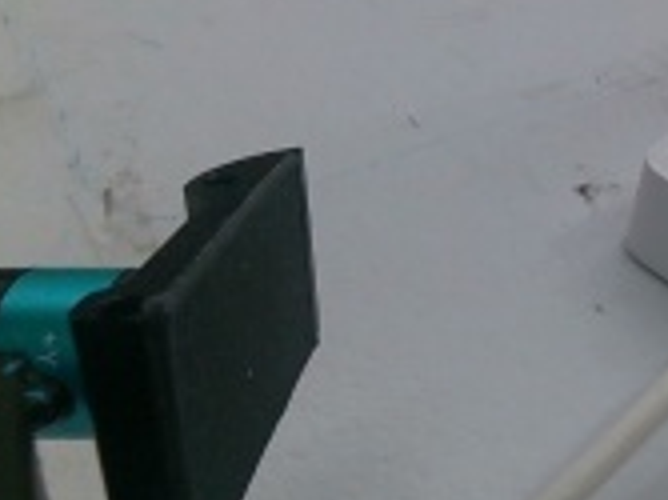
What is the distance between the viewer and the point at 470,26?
0.30m

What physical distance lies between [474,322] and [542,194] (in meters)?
0.05

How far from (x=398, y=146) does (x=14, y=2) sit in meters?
0.16

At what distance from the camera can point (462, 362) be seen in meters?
0.20

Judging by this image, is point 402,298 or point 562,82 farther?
point 562,82

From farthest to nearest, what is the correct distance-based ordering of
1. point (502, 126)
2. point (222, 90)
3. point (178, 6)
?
point (178, 6)
point (222, 90)
point (502, 126)

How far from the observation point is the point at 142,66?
0.29m

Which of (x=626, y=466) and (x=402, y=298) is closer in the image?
(x=626, y=466)

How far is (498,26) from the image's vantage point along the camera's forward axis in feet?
0.99

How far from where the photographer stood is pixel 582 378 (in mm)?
190

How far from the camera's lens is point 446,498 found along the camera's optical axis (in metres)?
0.17

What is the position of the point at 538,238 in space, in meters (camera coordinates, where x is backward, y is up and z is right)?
(-0.223, 0.003, 0.053)

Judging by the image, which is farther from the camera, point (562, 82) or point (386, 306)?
point (562, 82)

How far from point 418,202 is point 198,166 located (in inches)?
2.44

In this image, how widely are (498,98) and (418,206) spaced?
58mm

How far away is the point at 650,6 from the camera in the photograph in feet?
1.01

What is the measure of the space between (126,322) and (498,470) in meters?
0.12

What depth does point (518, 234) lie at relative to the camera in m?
0.22

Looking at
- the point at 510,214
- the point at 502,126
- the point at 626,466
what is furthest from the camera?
the point at 502,126

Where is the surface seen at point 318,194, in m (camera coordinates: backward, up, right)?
(-0.241, 0.015, -0.003)

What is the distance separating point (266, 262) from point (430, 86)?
194 mm

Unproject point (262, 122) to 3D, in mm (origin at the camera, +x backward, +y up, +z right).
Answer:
(-267, 38, -20)

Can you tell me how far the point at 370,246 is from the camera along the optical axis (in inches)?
8.87
